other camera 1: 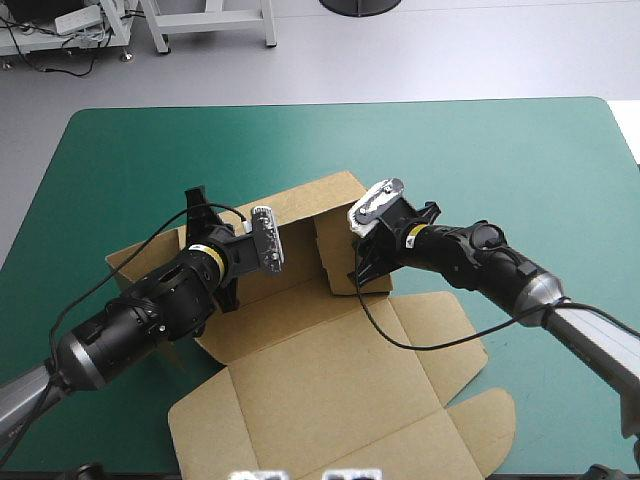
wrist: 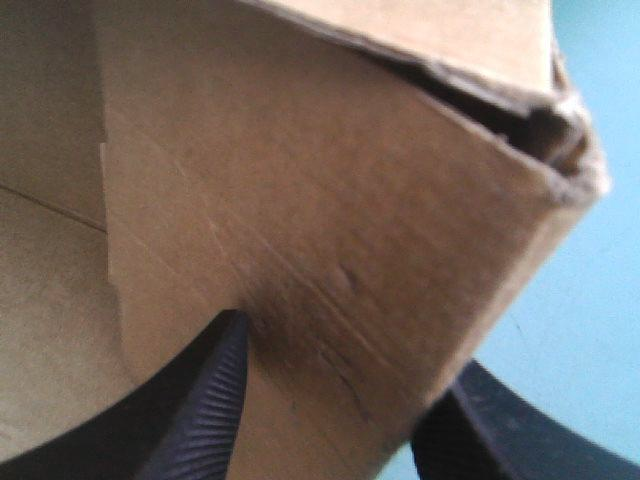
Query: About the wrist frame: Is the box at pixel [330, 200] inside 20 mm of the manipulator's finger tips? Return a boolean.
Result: false
